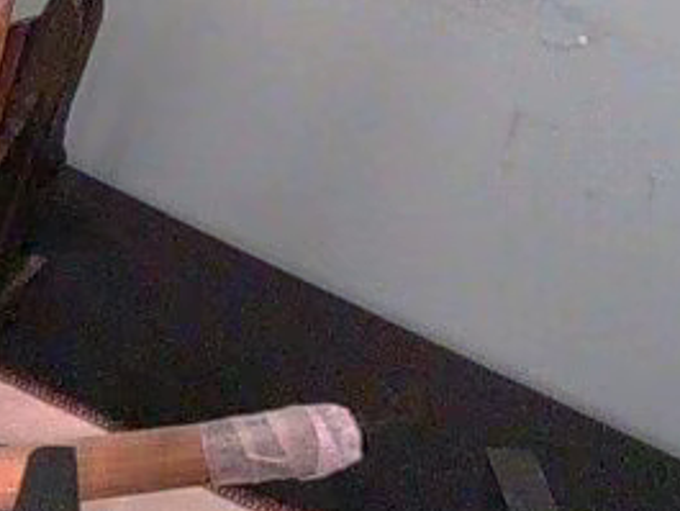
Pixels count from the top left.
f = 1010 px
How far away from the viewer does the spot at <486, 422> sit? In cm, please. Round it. 45 cm.
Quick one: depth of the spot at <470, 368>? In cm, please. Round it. 48 cm.
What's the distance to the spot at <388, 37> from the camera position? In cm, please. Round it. 43 cm.
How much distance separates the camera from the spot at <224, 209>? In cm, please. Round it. 48 cm.
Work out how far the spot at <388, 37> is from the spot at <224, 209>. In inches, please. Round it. 5 in.
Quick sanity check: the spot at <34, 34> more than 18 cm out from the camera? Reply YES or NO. YES.
